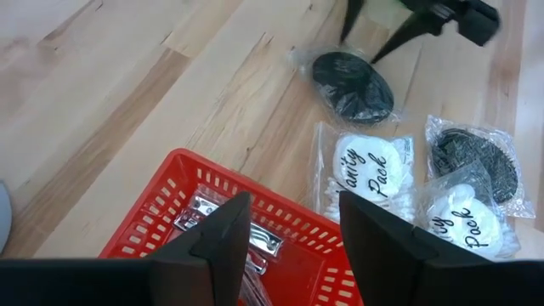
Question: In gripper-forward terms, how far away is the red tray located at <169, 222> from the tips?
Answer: 3.2 in.

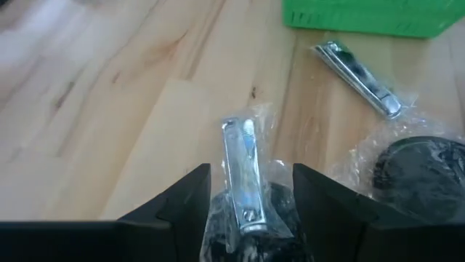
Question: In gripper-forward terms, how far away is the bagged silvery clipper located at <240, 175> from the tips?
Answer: 1.1 in.

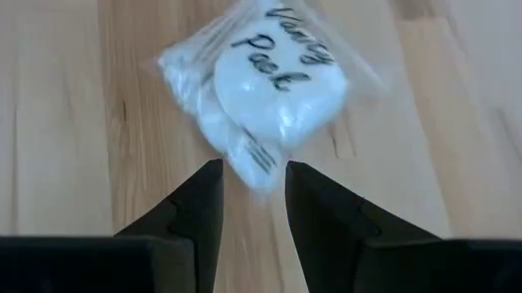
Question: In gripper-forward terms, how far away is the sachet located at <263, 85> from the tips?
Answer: 2.0 in.

